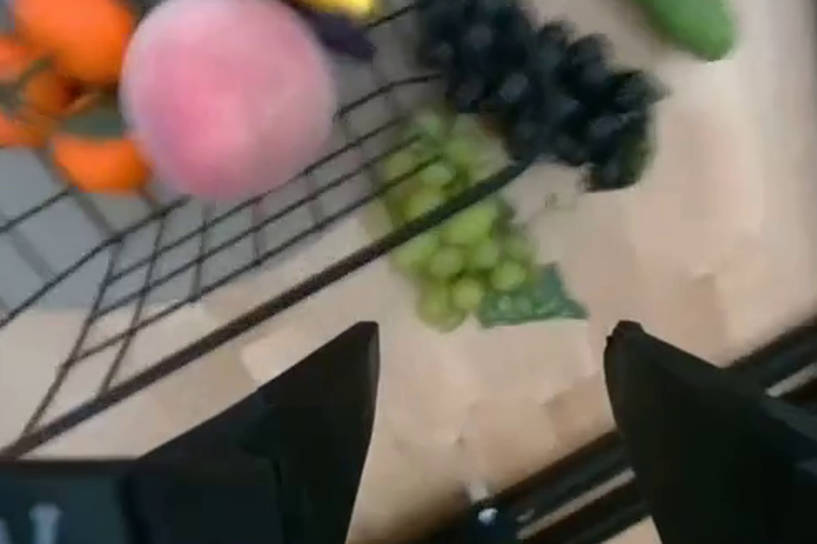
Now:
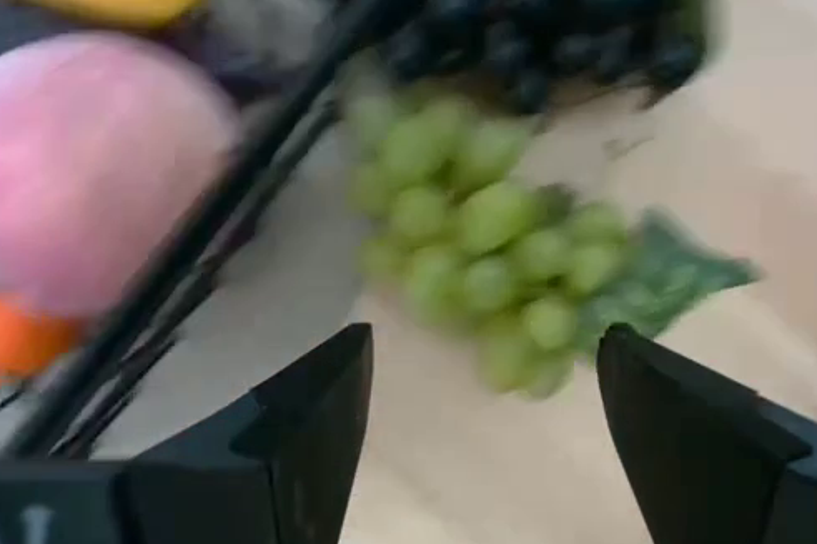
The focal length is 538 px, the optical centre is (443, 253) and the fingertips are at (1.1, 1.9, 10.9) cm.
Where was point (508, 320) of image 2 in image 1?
[445, 284]
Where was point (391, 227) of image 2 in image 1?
[407, 208]
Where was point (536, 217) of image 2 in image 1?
[491, 231]
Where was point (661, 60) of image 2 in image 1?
[607, 171]
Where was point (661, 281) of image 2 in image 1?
[540, 301]
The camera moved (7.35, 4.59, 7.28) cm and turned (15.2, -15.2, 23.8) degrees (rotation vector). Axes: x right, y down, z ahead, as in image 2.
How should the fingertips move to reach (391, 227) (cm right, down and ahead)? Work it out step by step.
In image 1: (407, 208)
Lens distortion: small
Corrected for the turn = (407, 208) rotated by (-15.2, 15.2, -23.8) degrees = (563, 338)
Parallax in x = 563 − 391 = 172 px
Pixels from centre = 563 − 443 = 120 px
Depth = (focal length × move right − pixels from centre × move ahead) / parallax = (538 × 7.35 − 120 × 7.28) / 172 = (3954.3 − 873.6) / 172 = 3080.7 / 172 = 17.9 cm
Right of the camera = (x − centre x) × depth / focal length = (391 − 443) × 17.9 / 538 = -1.7 cm
Down from the camera = (y − centre y) × depth / focal length = (227 − 253) × 17.9 / 538 = -0.9 cm
From the fingertips = (right, down, depth) − fingertips = (-1.7, -0.9, 17.9) − (1.1, 1.9, 10.9) = (-2.8, -2.8, 7.0) cm
Would the fingertips close on that exact spot? no
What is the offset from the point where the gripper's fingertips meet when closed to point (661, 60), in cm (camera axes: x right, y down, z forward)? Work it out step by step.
In image 1: (607, 171)
Lens distortion: small
Corrected for the turn = (607, 171) rotated by (-15.2, 15.2, -23.8) degrees = (747, 214)
Parallax in y = 214 − 60 = 154 px
Pixels from centre = 214 − 253 = -39 px
Depth = (focal length × move down − pixels from centre × move ahead) / parallax = (538 × 4.59 − (-39) × 7.28) / 154 = (2469.42 − (-283.92)) / 154 = 2753.34 / 154 = 17.9 cm
Right of the camera = (x − centre x) × depth / focal length = (661 − 443) × 17.9 / 538 = 7.3 cm
Down from the camera = (y − centre y) × depth / focal length = (60 − 253) × 17.9 / 538 = -6.4 cm
From the fingertips = (right, down, depth) − fingertips = (7.3, -6.4, 17.9) − (1.1, 1.9, 10.9) = (6.2, -8.3, 7.0) cm
Would the fingertips close on that exact spot? no
